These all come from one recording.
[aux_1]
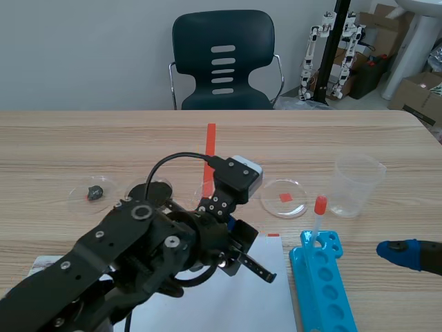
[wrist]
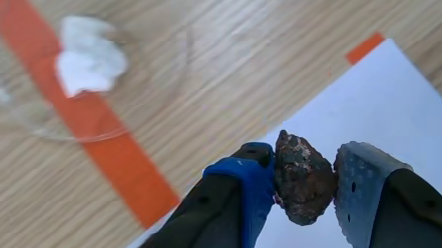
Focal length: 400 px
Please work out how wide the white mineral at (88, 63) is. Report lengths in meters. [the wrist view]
0.026 metres.

